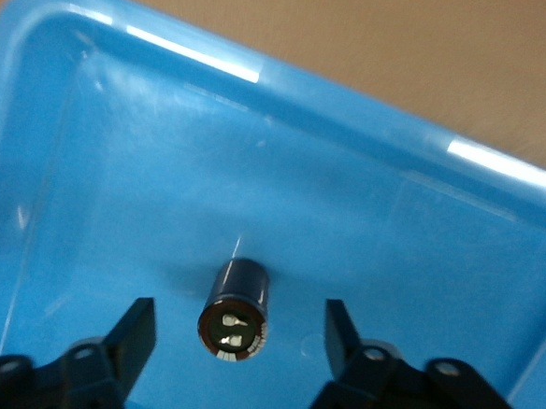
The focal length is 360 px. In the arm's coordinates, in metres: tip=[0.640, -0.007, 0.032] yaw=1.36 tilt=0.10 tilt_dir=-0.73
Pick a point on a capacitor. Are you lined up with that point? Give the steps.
Capacitor: pixel (233, 320)
Where the gripper would land: (239, 325)
Error right in the image ≈ -0.001 m
Error up in the image ≈ 0.008 m
Image right, in the arm's axes = (cos(yaw), sin(yaw)) = (cos(1.36), sin(1.36)) = (0.209, 0.978)
Image up, in the arm's axes = (-sin(yaw), cos(yaw)) = (-0.978, 0.209)
Move = error right · image right + error up · image up = -0.001 · (0.209, 0.978) + 0.008 · (-0.978, 0.209) = (-0.008, 0.001) m
New position = tip + move = (0.640, -0.007) + (-0.008, 0.001) = (0.632, -0.006) m
Length of the move = √((-0.008)² + 0.001²) = 0.008 m
Lined up (within 0.02 m)? 0.008 < 0.02, so yes
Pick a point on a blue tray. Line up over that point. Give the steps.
Blue tray: pixel (139, 147)
Where the gripper would land: (239, 325)
Error right in the image ≈ -0.054 m
Error up in the image ≈ 0.079 m
Image right, in the arm's axes = (cos(yaw), sin(yaw)) = (cos(1.36), sin(1.36)) = (0.209, 0.978)
Image up, in the arm's axes = (-sin(yaw), cos(yaw)) = (-0.978, 0.209)
Move = error right · image right + error up · image up = -0.054 · (0.209, 0.978) + 0.079 · (-0.978, 0.209) = (-0.089, -0.036) m
New position = tip + move = (0.640, -0.007) + (-0.089, -0.036) = (0.551, -0.043) m
Length of the move = √((-0.089)² + (-0.036)²) = 0.096 m
Lined up already (within 0.02 m)? 0.096 ≥ 0.02, so no
